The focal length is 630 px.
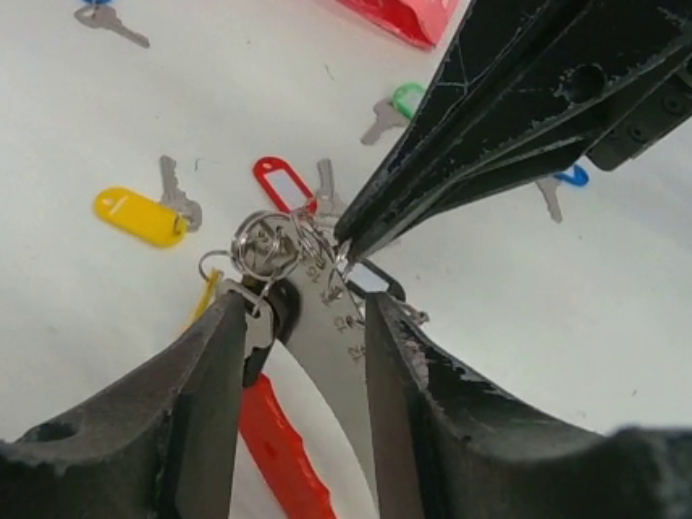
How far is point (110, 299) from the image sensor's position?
28.2cm

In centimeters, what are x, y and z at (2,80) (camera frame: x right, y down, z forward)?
(-19.3, -10.1, 33.8)

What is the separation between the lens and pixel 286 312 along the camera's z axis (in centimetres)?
20.0

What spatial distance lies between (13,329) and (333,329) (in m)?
0.153

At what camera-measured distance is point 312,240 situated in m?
0.189

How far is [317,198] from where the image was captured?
14.05 inches

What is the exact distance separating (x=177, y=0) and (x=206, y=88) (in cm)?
9.2

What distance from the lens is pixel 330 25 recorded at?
0.468m

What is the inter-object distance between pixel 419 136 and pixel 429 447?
0.111 metres

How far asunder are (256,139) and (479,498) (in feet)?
1.122

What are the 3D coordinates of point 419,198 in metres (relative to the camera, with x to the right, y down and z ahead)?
(0.019, -0.016, 0.169)

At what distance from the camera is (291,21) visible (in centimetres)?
45.6

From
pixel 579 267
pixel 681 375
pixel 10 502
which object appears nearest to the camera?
pixel 10 502

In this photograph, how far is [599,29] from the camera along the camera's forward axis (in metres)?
0.133

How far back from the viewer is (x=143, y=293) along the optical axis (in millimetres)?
290

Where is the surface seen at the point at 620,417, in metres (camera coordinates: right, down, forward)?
(0.141, 0.081, 0.337)

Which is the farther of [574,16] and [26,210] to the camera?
[26,210]

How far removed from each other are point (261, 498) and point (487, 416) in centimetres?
19.6

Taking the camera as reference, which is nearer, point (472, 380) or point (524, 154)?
point (472, 380)

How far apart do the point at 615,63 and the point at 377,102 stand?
30.3 cm

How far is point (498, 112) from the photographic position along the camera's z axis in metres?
0.152

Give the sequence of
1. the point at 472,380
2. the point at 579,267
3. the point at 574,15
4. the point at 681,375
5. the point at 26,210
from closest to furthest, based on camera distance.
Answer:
the point at 472,380 → the point at 574,15 → the point at 26,210 → the point at 681,375 → the point at 579,267

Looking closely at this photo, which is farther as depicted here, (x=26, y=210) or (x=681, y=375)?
(x=681, y=375)
